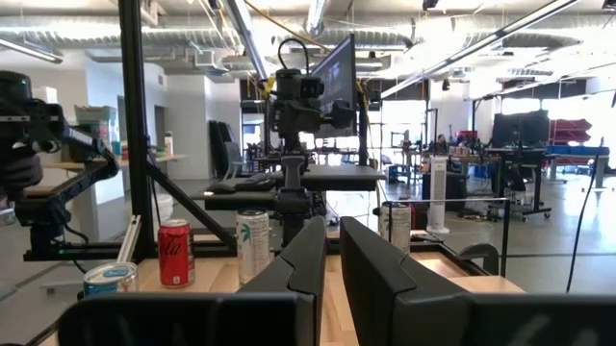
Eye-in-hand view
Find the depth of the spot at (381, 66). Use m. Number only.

5.14

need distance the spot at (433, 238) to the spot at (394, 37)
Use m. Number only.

4.08

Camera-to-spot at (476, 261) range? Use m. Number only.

0.69

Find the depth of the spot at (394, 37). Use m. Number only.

4.25

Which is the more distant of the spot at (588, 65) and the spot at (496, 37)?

spot at (588, 65)

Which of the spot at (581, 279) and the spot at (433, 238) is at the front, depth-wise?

spot at (433, 238)

